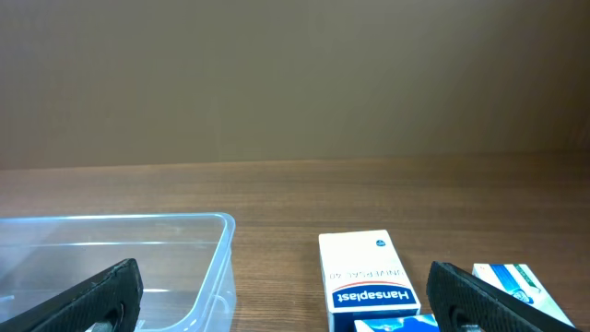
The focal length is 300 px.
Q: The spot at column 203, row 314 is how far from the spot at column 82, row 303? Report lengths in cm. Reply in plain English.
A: It comes to 15.6 cm.
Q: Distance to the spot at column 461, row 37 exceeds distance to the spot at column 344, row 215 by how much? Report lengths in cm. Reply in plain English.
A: Just about 7.0 cm.
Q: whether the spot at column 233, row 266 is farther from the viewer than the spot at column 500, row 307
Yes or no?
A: yes
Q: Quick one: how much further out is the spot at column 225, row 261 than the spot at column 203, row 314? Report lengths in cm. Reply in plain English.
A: 4.7 cm behind.
